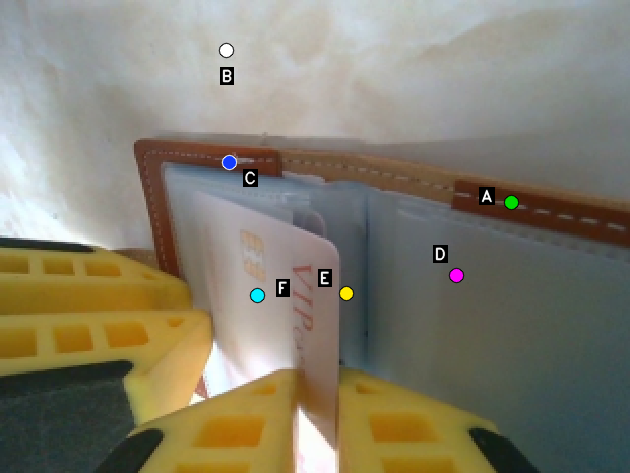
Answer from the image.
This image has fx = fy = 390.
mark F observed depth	9.4 cm
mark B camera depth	9.3 cm
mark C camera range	10.0 cm
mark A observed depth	6.3 cm
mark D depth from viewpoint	7.5 cm
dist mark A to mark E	3.9 cm
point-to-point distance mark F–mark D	4.6 cm
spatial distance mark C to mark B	2.7 cm
